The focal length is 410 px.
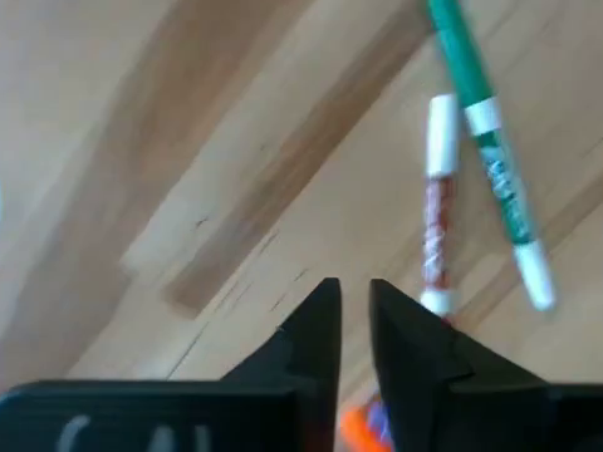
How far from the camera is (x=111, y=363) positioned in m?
0.203

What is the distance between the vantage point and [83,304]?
198 mm

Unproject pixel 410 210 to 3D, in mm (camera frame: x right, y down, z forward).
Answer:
(45, -7, 167)

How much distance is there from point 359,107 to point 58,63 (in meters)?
0.126

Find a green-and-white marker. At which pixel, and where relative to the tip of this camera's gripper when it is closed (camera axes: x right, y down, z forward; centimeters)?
(490, 151), offset (5.7, -4.9, 4.4)

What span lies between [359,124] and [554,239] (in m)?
0.093

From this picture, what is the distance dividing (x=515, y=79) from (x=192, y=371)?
19.0cm

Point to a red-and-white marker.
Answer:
[437, 207]

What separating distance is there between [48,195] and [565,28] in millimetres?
223

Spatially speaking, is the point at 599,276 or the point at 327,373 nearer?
the point at 327,373

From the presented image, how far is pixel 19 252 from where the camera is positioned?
196 millimetres

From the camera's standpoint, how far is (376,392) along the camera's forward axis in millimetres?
188

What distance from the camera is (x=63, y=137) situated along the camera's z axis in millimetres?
180

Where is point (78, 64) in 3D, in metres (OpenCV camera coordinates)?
(-0.092, -0.067, 0.172)

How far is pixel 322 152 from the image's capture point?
0.167 metres

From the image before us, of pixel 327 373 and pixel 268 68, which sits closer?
pixel 327 373

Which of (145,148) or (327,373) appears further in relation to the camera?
(145,148)

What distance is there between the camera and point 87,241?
19.0 centimetres

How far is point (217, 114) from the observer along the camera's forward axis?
169mm
